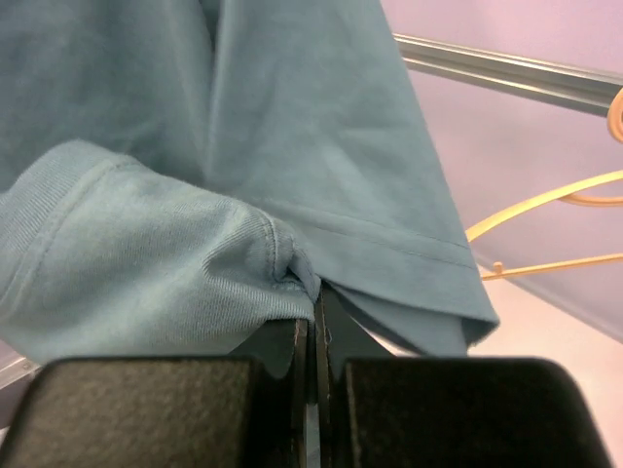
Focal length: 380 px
Q1. is the spot at pixel x=537, y=346 behind the spot at pixel x=14, y=254 depth-wise
(yes/no)
A1. Yes

Q2. The spot at pixel x=74, y=294 or the spot at pixel x=515, y=156, which one's closer?
A2. spot at pixel x=74, y=294

Q3. What's the depth to the spot at pixel x=550, y=96, in cm? A rough figure will do. Number only.
A3. 36

Q4. I wonder if the spot at pixel x=404, y=36 is further away from the camera than the spot at pixel x=442, y=18. (yes/no)
A4. No

Q5. If you stretched a string from the spot at pixel x=550, y=96 straight to the spot at pixel x=74, y=294, how long would it be, in cm? A rough figure will do. Number only.
A5. 41

